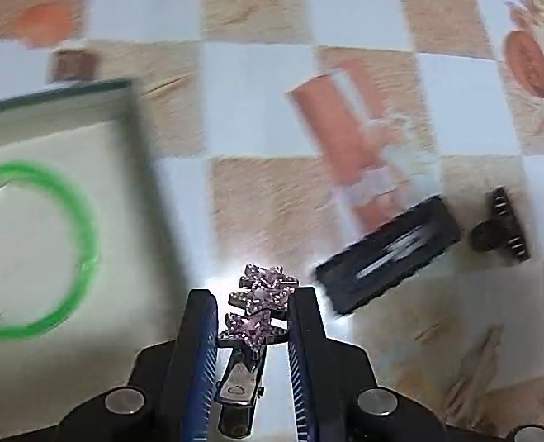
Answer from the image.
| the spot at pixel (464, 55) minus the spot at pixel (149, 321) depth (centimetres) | 8.0 |
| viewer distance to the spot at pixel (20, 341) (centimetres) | 19.6 |
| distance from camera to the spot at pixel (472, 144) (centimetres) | 27.8 |
